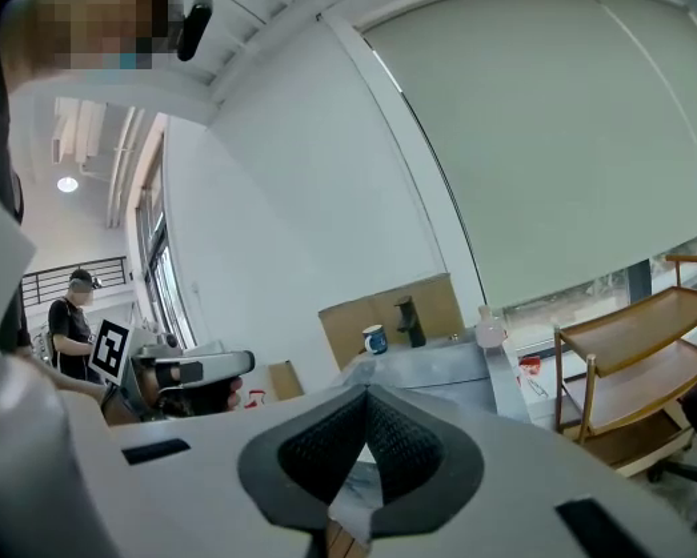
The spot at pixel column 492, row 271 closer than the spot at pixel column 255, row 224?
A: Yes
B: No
A
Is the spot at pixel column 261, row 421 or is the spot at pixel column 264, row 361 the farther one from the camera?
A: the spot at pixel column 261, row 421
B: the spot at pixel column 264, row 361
B
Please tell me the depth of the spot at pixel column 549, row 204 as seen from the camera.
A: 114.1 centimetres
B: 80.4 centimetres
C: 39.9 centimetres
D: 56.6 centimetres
D
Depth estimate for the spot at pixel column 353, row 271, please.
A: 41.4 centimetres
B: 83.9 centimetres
B
